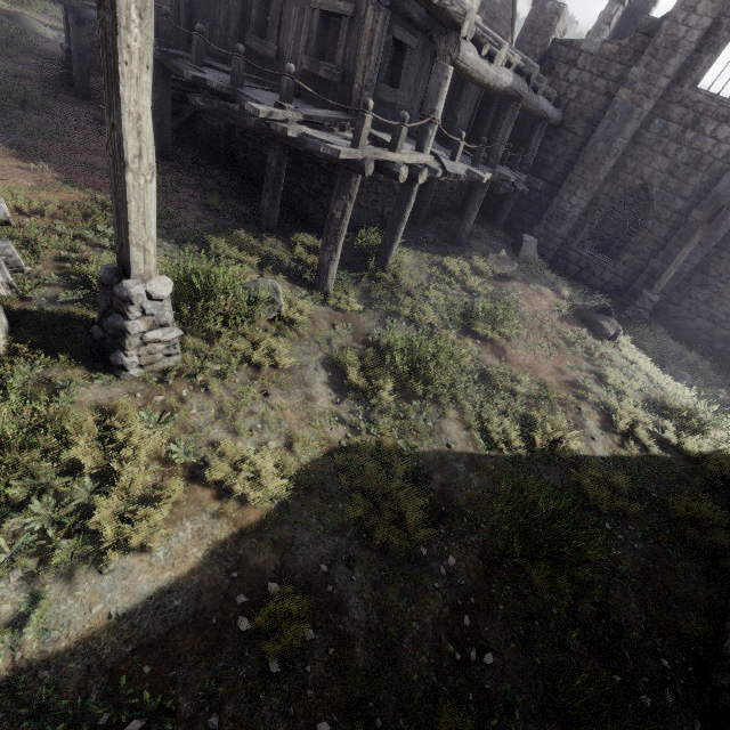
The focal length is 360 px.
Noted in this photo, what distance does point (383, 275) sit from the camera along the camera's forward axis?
9.55 m

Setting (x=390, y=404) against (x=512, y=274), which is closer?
(x=390, y=404)

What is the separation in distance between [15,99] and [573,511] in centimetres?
1599

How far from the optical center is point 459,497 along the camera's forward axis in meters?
5.43

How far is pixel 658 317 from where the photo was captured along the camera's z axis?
15.6m

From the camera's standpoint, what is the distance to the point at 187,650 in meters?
2.92

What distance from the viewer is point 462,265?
1152 centimetres

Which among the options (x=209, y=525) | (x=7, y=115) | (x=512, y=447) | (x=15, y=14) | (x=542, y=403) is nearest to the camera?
(x=209, y=525)

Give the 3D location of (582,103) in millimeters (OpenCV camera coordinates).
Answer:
(8734, -10522, 14672)

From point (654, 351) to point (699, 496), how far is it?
8.23 m

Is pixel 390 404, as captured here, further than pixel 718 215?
No

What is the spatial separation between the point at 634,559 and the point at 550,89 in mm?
15521

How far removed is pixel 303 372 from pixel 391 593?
137 inches

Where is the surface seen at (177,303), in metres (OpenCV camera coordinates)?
(-2.92, -0.95, 5.68)

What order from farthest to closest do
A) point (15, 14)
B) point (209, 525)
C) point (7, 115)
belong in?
point (15, 14)
point (7, 115)
point (209, 525)

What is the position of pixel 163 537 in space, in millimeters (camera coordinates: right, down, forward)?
(-1874, 1609, 3398)

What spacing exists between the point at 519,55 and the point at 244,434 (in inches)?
500

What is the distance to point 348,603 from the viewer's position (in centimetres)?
391

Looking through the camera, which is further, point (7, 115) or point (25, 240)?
point (7, 115)

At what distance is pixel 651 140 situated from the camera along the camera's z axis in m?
13.9

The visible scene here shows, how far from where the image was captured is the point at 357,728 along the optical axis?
3.11 metres

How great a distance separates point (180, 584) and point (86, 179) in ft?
28.5

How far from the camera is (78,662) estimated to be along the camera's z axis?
2605 millimetres
